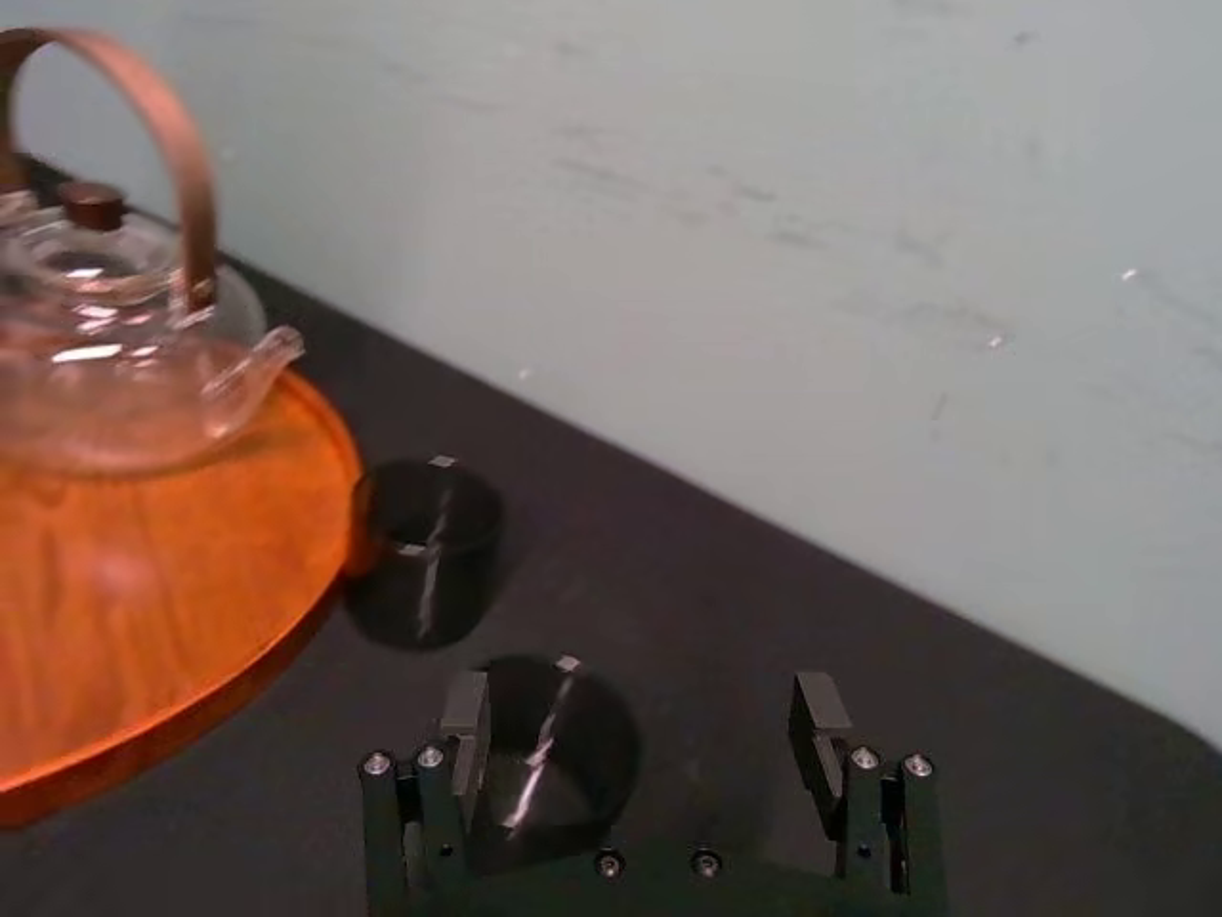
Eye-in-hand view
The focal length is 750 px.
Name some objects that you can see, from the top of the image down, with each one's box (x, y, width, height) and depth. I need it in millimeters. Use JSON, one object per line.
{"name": "clear glass teapot", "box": [0, 29, 302, 445], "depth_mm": 336}
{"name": "round wooden tray", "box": [0, 373, 359, 452], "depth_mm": 301}
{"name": "black glass cup", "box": [346, 457, 158, 193], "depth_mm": 297}
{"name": "black glass cup", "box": [468, 657, 175, 218], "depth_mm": 289}

